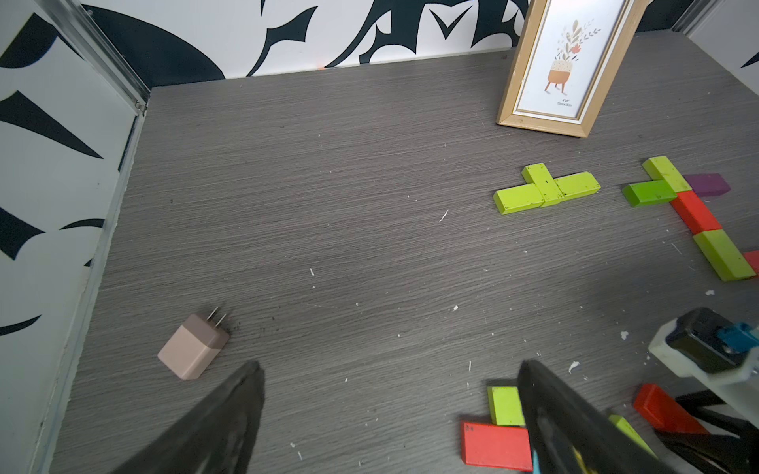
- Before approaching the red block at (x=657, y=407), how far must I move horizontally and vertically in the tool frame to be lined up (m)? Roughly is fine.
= right: 0.26 / down: 0.17
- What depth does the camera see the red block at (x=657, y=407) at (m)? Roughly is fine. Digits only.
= 0.25
